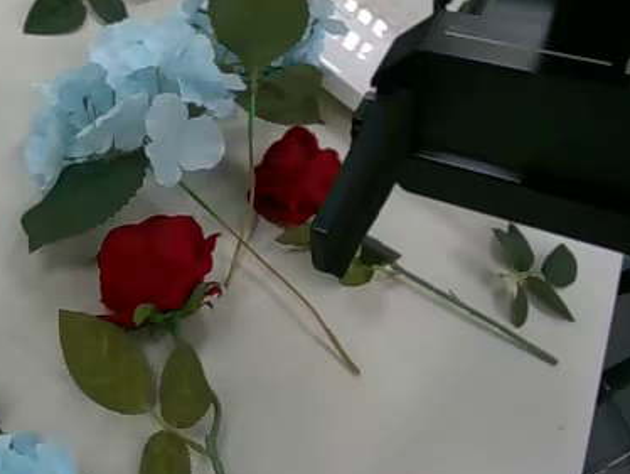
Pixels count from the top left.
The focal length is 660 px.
Would denying that the red rose near (164, 263) is to the left of the red flower near (293, 177) be a mistake? Yes.
Suppose I mirror this picture across its horizontal axis. Would the red rose near (164, 263) then appear on the left or right? Left.
